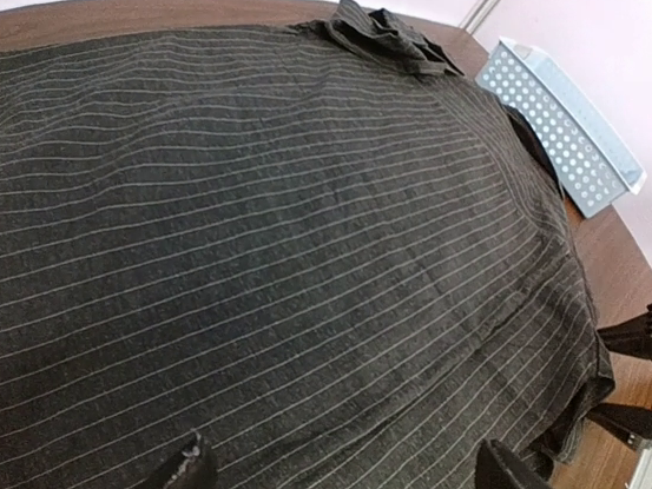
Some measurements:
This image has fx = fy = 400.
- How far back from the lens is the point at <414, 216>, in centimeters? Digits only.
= 32
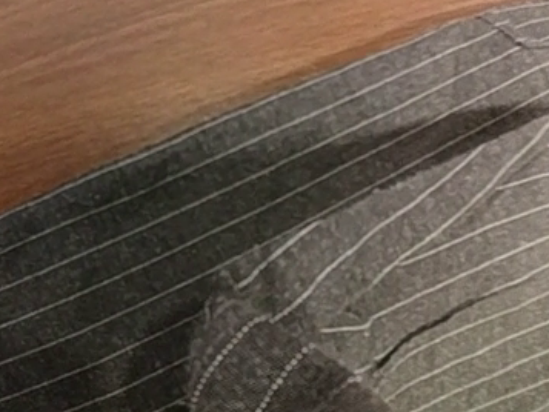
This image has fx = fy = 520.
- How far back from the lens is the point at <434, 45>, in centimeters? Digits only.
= 21
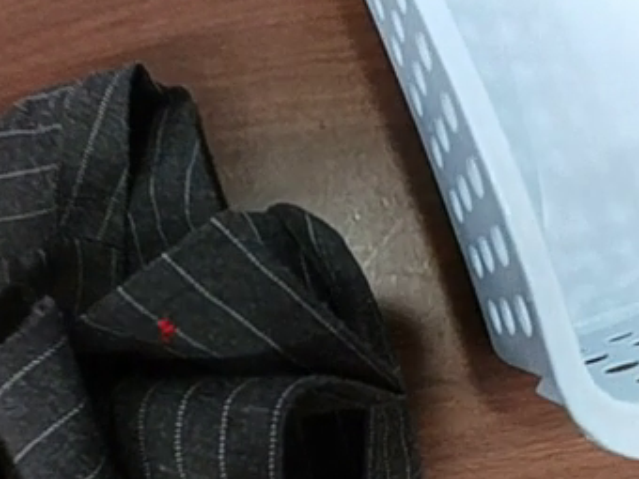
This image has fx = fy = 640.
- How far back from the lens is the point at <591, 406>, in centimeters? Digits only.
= 9
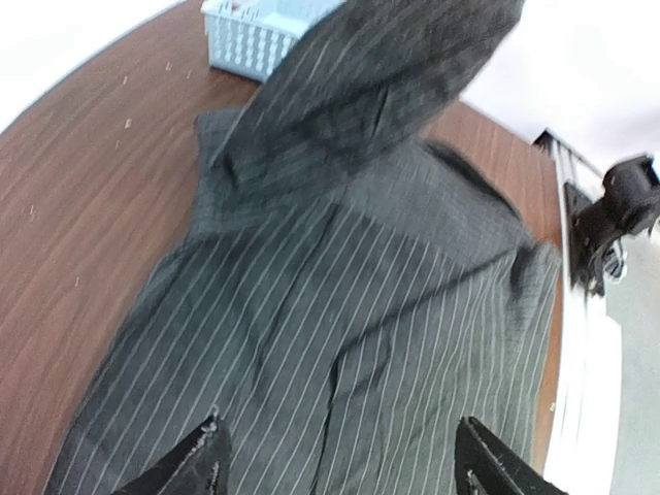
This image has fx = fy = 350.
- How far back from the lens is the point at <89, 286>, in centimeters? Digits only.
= 23
